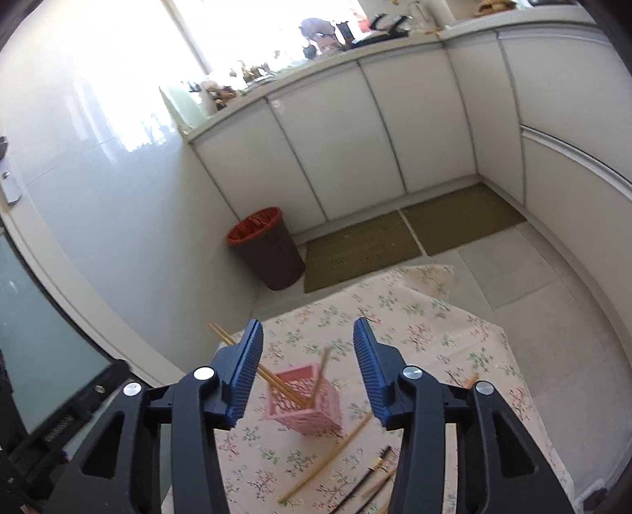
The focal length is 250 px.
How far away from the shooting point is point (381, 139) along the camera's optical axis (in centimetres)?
95.0

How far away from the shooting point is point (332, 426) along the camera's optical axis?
31.2 centimetres

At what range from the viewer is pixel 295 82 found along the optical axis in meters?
0.813

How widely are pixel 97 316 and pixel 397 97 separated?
1172 millimetres

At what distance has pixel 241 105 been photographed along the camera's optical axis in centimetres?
85.4

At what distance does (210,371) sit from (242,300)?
0.995m

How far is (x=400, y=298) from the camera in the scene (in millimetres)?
451

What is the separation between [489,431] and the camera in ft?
0.153

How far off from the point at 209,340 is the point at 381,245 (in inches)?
30.01

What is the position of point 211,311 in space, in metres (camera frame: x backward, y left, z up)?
(-0.813, 0.368, -0.189)

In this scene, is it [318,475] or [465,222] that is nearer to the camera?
[318,475]

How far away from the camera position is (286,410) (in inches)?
12.07

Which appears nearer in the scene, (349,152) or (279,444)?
(279,444)

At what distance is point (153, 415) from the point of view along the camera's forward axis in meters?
0.059

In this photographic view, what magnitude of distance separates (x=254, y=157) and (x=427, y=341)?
966 millimetres

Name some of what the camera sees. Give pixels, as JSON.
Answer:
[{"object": "blurred stick", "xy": [324, 363]}]

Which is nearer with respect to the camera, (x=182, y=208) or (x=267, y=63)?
(x=182, y=208)

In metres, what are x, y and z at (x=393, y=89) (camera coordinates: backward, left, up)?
(-0.813, -0.315, 0.674)
